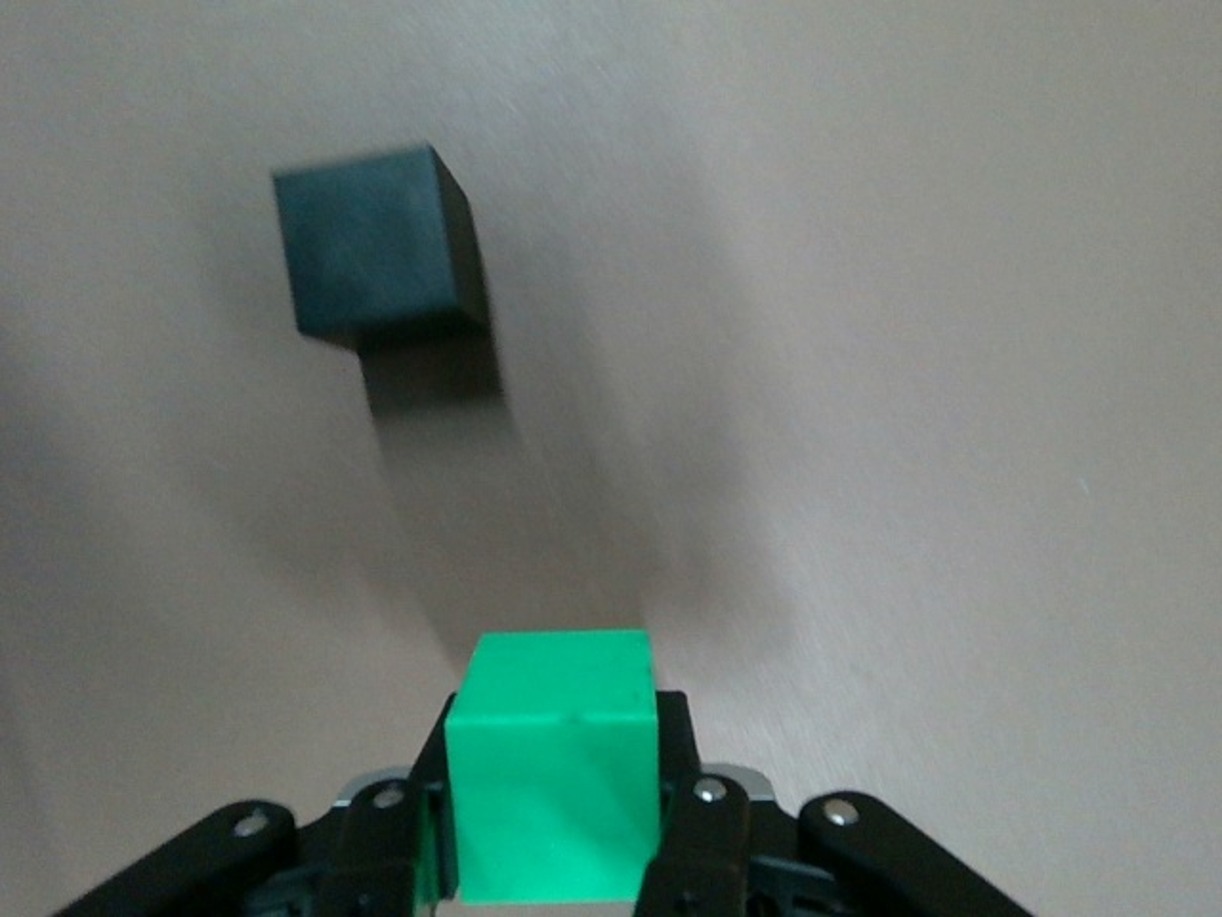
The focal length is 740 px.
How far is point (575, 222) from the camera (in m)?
0.183
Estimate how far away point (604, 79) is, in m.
0.183
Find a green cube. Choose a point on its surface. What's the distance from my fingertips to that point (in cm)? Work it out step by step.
Where the fingertips would meet: pixel (567, 730), depth ~ 16.4 cm
Green cube: pixel (554, 715), depth ~ 11.8 cm
Ahead = object depth - fingertip depth = 11.8 - 16.4 = -4.6 cm
Right of the fingertips ~ 0.1 cm
Down from the fingertips ~ -1.9 cm
Distance = sqrt(ahead**2 + right**2 + down**2) = sqrt((-4.6)**2 + 0.1**2 + (-1.9)**2) = 5.0 cm
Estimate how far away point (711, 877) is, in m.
0.088
